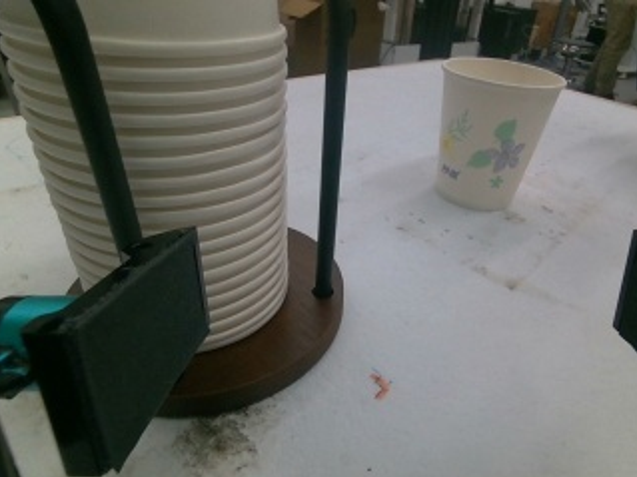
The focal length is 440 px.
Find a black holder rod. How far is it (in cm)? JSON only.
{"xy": [102, 150], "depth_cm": 9.1}
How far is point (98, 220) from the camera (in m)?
0.118
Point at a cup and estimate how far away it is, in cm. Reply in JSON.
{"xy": [500, 92], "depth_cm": 23.1}
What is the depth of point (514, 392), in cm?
16.0
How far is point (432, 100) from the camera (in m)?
0.488
